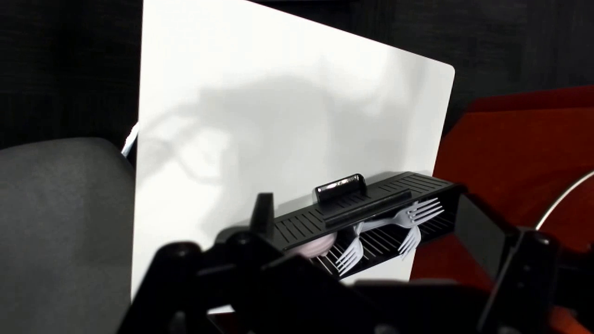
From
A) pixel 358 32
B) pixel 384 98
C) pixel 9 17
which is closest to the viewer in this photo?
pixel 384 98

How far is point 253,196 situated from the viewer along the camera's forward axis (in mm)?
473

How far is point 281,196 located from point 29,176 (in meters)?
0.48

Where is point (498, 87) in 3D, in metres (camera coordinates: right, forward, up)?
(0.868, 1.488, 0.355)

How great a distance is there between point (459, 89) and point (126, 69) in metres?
1.26

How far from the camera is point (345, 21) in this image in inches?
49.08

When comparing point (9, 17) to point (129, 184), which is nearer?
point (129, 184)

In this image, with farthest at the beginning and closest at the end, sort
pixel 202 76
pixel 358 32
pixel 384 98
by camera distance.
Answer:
pixel 358 32 > pixel 384 98 > pixel 202 76

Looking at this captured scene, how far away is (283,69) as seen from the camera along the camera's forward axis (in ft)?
1.52

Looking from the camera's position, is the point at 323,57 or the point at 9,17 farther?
the point at 9,17

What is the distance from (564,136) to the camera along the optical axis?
2.558ft

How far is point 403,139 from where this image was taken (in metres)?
0.53

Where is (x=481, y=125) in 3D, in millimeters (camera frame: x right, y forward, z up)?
(554, 1039, 130)

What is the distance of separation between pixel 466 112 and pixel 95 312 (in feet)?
3.86

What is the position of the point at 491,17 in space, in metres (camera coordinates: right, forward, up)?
(0.805, 1.430, 0.635)

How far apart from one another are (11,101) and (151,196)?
2.790ft

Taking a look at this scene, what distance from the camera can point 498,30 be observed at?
1.45m

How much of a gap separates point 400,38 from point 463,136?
1.599 ft

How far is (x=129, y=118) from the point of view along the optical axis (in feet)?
3.47

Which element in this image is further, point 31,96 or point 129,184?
point 31,96

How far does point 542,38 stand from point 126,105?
1730 millimetres

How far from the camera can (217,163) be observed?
1.487 ft

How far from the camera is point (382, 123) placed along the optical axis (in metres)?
0.52
